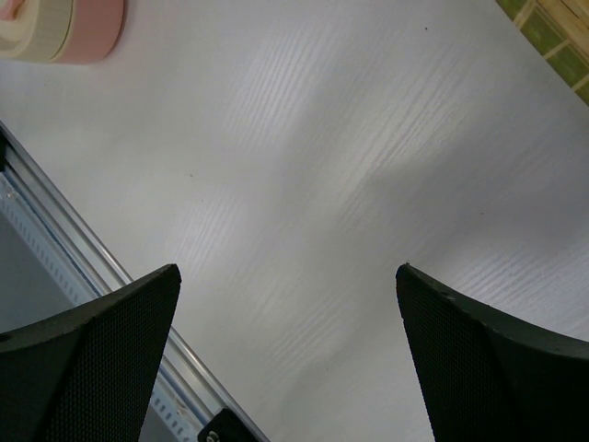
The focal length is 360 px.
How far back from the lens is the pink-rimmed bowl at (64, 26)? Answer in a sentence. In this image, the depth of the pink-rimmed bowl at (64, 26) is roughly 0.247 m.
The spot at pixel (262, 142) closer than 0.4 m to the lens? yep
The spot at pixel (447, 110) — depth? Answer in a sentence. Seen from the camera, the spot at pixel (447, 110) lies at a depth of 0.177 m.
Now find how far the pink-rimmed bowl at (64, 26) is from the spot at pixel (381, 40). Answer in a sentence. In the real scene, the spot at pixel (381, 40) and the pink-rimmed bowl at (64, 26) are separated by 0.217 m, point to point.
